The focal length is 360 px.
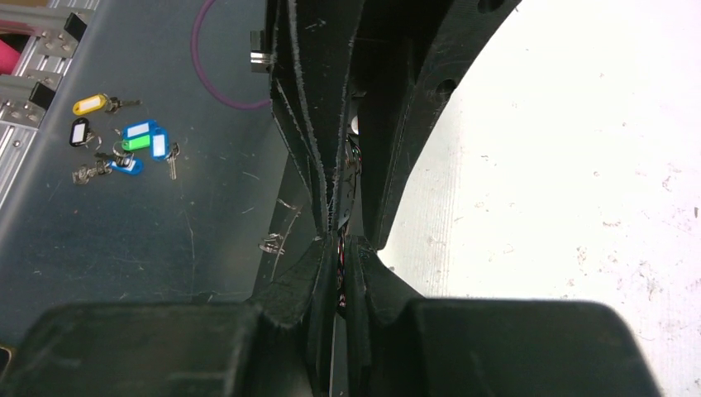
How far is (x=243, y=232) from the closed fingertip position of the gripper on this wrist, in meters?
0.316

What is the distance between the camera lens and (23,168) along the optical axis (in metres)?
0.494

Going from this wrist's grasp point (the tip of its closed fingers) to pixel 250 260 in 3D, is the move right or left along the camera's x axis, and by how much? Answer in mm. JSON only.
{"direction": "left", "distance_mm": 114}

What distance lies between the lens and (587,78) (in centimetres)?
45.8

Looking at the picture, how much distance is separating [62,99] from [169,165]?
0.702 ft

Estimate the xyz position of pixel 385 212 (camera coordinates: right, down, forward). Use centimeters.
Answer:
(1.6, 0.6, 15.2)

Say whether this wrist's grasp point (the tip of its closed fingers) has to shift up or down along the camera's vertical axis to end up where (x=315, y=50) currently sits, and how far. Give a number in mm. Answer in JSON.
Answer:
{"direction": "up", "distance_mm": 62}

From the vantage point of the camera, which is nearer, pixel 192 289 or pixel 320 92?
pixel 320 92

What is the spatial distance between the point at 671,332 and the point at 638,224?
11.5 centimetres

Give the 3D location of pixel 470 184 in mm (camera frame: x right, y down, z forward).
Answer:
(148, -17, 432)

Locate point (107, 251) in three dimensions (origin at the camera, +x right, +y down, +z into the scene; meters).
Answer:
(-0.303, 0.068, 0.448)

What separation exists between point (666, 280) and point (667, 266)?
16mm

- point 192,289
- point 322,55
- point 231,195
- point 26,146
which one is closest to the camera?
point 322,55

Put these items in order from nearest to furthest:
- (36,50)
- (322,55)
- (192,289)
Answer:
(322,55)
(192,289)
(36,50)

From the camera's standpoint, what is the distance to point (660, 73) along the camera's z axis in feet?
1.478

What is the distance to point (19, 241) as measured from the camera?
1.521ft

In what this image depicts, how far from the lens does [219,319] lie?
0.034m

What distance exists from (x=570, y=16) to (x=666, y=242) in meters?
0.315

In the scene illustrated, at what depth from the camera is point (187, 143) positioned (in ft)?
1.575

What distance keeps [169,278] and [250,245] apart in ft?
0.347

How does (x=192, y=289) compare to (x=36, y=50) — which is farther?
(x=36, y=50)

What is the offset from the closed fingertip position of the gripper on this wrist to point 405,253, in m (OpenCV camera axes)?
(0.070, 0.046, 0.267)

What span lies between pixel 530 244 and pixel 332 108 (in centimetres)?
36.4

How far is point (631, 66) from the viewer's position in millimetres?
457

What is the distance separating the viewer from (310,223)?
431 mm

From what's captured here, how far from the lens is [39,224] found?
468 mm

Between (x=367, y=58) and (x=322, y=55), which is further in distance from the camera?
(x=367, y=58)
